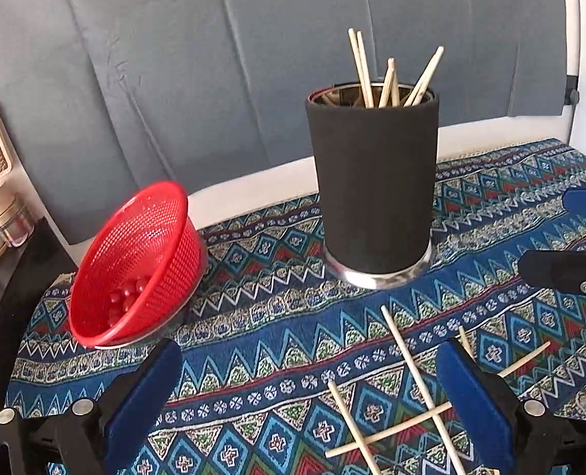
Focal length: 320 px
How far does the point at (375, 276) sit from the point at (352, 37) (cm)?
approx 22.6 cm
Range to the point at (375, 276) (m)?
0.282 m.
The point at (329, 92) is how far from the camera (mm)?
262 mm or so.
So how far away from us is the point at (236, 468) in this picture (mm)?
Looks like 175 mm.
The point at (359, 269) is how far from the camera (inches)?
About 11.2 in.
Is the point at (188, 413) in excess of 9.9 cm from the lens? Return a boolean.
True
